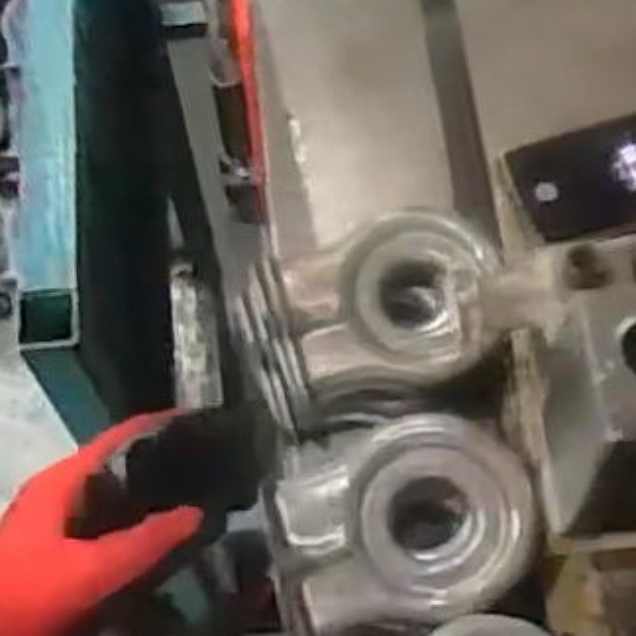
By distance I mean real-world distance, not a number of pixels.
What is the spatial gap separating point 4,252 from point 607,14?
0.596 m

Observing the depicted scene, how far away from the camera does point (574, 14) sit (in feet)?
2.512

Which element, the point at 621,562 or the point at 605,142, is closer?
the point at 621,562

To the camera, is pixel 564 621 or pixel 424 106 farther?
pixel 424 106

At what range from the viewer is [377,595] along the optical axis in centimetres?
53.7

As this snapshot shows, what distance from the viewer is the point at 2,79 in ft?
3.841

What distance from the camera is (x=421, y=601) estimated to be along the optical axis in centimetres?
53.6

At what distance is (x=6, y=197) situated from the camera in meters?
1.111

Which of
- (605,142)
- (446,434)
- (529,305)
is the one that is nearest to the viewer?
(529,305)

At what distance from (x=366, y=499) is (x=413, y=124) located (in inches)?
11.36

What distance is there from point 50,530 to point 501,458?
0.686 ft

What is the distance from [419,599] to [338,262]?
0.183 meters

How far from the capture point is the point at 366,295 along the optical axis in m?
0.605

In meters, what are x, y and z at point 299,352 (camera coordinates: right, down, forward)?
(-0.009, 0.018, 0.592)

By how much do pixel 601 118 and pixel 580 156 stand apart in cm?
2.7

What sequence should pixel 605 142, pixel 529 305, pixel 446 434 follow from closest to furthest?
pixel 529 305
pixel 446 434
pixel 605 142

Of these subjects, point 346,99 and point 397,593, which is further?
point 346,99

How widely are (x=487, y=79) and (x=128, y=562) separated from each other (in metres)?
0.417

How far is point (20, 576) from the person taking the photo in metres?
0.465

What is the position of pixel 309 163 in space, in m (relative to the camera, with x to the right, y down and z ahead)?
(-0.005, -0.097, 0.746)

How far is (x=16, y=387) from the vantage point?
3.622 feet

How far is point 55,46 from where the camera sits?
3.740 ft

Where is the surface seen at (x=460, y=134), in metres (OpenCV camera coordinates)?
(0.089, -0.115, 0.736)
